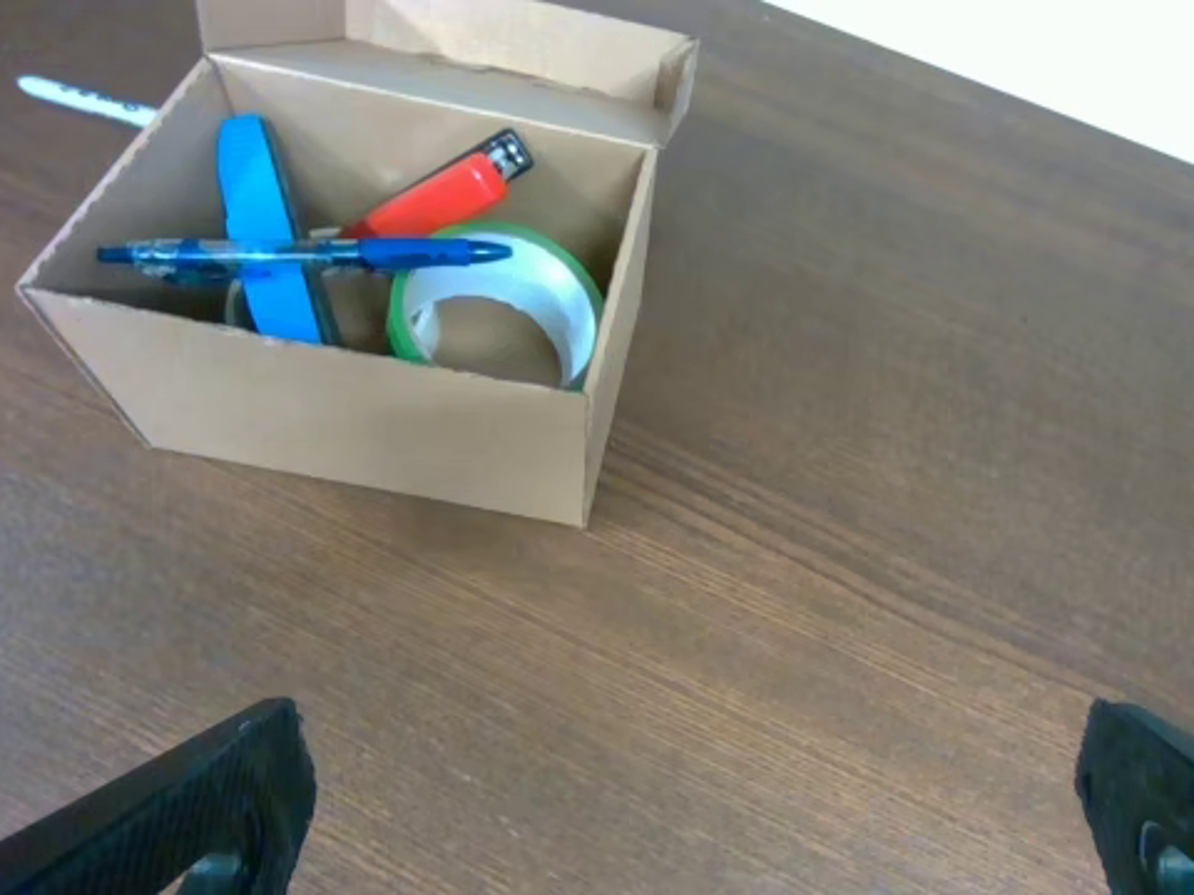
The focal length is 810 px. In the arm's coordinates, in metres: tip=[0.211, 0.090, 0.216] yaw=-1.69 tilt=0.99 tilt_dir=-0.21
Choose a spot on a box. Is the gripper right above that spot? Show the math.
Box: at (379, 78)
Spot straight below the gripper: (608, 877)
Error right in the picture ≈ -0.125 m
Error up in the picture ≈ 0.299 m
Picture right, in the arm's axes = (cos(yaw), sin(yaw)) = (cos(-1.69), sin(-1.69)) = (-0.119, -0.993)
Picture up, in the arm's axes = (-sin(yaw), cos(yaw)) = (0.993, -0.119)
Move = error right × picture right + error up × picture up = -0.125 × (-0.119, -0.993) + 0.299 × (0.993, -0.119) = (0.312, 0.089) m
Goal = tip + move = (0.211, 0.090) + (0.312, 0.089) = (0.523, 0.179) m
Distance to move = √(0.312² + 0.089²) = 0.324 m
Lined up (within 0.02 m)? 0.324 ≥ 0.02, so no
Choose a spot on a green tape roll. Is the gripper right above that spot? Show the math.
Green tape roll: at (536, 282)
Spot straight below the gripper: (608, 877)
Error right in the picture ≈ -0.051 m
Error up in the picture ≈ 0.237 m
Picture right, in the arm's axes = (cos(yaw), sin(yaw)) = (cos(-1.69), sin(-1.69)) = (-0.119, -0.993)
Picture up, in the arm's axes = (-sin(yaw), cos(yaw)) = (0.993, -0.119)
Move = error right × picture right + error up × picture up = -0.051 × (-0.119, -0.993) + 0.237 × (0.993, -0.119) = (0.241, 0.022) m
Goal = tip + move = (0.211, 0.090) + (0.241, 0.022) = (0.452, 0.112) m
Distance to move = √(0.241² + 0.022²) = 0.242 m
Lined up (within 0.02 m)? 0.242 ≥ 0.02, so no
